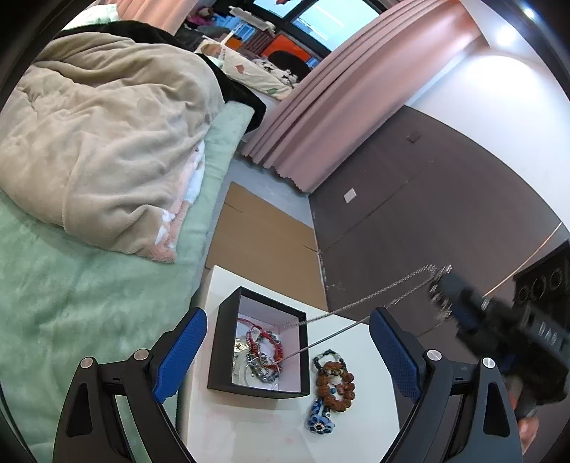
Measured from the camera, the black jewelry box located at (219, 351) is 205 mm away.
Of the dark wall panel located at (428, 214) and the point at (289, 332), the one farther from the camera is the dark wall panel located at (428, 214).
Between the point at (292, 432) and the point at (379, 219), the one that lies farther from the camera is the point at (379, 219).
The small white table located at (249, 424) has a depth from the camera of 195 mm.
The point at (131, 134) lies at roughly 238 mm from the camera.
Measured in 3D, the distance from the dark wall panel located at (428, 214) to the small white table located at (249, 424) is 1041 mm.
